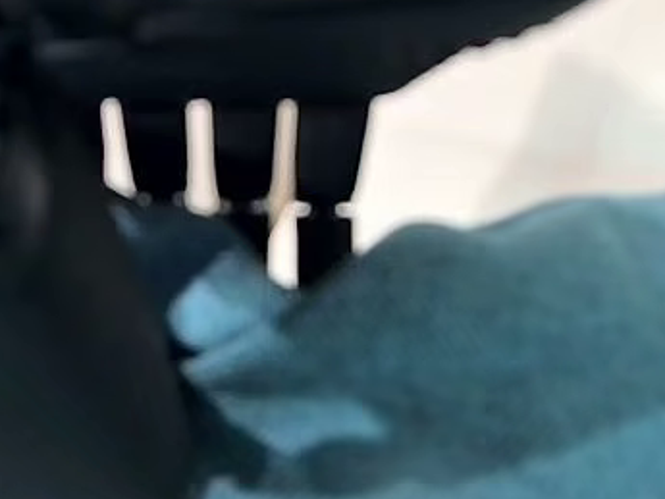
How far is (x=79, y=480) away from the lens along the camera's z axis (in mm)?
79

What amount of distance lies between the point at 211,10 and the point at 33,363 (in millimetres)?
46

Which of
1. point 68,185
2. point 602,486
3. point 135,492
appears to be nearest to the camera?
point 68,185

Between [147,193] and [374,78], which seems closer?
[374,78]

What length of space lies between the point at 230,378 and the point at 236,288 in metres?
0.016

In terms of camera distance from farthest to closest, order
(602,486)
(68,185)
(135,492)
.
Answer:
(602,486), (135,492), (68,185)

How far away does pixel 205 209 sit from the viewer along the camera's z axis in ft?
0.369

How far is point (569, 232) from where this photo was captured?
4.94 inches

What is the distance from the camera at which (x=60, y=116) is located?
0.208 feet

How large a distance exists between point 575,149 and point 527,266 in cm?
30.0

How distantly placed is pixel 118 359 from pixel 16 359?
0.55 inches

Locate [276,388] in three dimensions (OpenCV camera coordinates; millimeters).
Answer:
(-10, 25, 105)

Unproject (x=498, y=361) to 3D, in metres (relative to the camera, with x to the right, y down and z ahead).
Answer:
(0.029, 0.020, 0.114)

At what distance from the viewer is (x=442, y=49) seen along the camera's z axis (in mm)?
70

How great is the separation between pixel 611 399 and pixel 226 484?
71mm

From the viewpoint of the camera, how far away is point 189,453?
0.094 metres

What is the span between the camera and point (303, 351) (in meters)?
0.106

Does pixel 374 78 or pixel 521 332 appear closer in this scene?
pixel 374 78

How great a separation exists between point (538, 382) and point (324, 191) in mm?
53

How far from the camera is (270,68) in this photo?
0.068 meters

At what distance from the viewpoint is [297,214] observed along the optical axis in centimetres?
12.1

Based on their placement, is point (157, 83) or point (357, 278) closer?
point (157, 83)

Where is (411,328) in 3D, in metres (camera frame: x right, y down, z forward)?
(0.014, 0.014, 0.111)
